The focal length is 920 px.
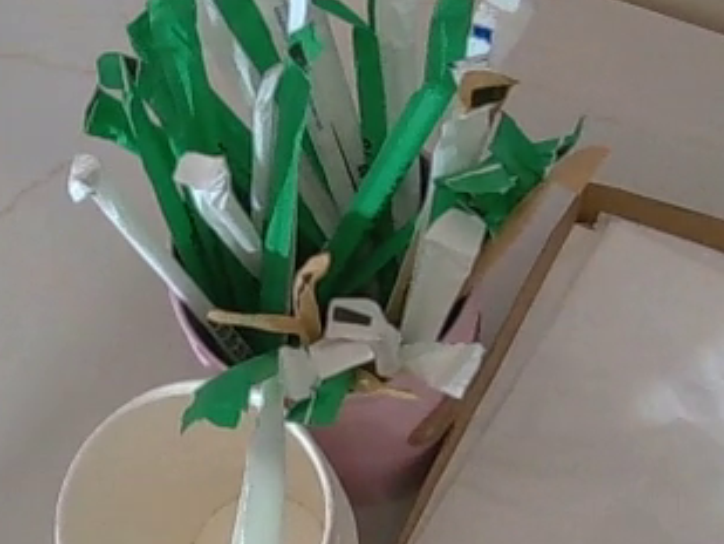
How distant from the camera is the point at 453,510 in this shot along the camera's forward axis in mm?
389

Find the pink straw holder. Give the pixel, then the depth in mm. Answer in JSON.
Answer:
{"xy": [380, 444], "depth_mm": 336}

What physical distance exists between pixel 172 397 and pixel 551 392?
0.188m

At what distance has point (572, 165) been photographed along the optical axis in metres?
0.243

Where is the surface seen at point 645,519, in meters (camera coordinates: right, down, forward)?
(0.115, 0.101, 0.383)

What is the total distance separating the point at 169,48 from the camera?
27.2 cm

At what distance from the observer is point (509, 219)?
0.821 ft

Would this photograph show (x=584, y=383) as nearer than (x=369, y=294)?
No

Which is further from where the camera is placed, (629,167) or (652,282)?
(629,167)

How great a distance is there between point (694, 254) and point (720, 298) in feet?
0.074

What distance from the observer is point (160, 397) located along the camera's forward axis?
28.7 cm

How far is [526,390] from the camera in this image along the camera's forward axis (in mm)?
411

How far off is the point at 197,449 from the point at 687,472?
0.212m

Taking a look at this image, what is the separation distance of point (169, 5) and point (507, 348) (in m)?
0.222

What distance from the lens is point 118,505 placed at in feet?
0.910

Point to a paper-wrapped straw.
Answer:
[254,510]

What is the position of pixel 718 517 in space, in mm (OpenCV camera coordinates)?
(142, 99, 380)

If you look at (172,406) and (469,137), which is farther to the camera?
(172,406)

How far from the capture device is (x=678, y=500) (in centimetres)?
38.5
